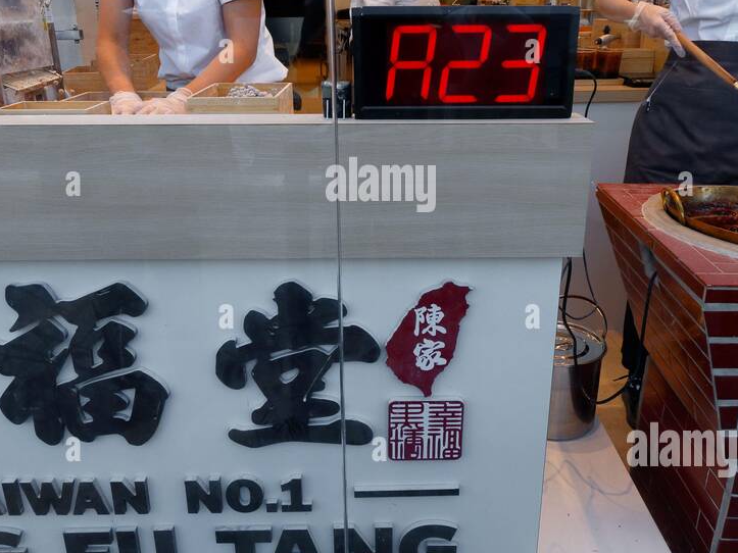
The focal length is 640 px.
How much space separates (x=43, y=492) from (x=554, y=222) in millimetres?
1199

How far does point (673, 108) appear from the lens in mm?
1950

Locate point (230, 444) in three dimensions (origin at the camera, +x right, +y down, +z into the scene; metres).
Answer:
(-0.29, 0.35, 1.39)

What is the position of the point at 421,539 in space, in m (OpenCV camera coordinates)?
(0.12, 0.58, 1.48)

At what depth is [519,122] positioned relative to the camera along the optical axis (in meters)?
1.14

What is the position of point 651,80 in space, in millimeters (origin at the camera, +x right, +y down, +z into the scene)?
(1342, -935, 2976)

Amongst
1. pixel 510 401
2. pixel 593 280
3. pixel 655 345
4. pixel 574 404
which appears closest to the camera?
pixel 510 401

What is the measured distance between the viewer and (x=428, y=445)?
55.0 inches

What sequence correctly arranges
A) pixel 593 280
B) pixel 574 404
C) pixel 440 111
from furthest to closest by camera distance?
1. pixel 593 280
2. pixel 574 404
3. pixel 440 111

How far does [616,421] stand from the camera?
236 centimetres

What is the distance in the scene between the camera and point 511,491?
1436 mm

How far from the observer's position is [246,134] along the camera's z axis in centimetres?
116

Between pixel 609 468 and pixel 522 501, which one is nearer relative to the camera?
pixel 522 501

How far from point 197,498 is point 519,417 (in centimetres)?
71

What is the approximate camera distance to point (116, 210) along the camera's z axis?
1.20 m

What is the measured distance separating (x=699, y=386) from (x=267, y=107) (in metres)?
1.11

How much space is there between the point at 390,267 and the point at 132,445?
0.66 metres

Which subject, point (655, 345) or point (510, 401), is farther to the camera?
point (655, 345)

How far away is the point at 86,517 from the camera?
1.45 meters

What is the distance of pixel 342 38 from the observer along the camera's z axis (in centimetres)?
132

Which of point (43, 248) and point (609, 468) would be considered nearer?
point (43, 248)

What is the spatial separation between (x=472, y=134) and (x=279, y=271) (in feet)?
1.49

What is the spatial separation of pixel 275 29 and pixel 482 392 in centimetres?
390
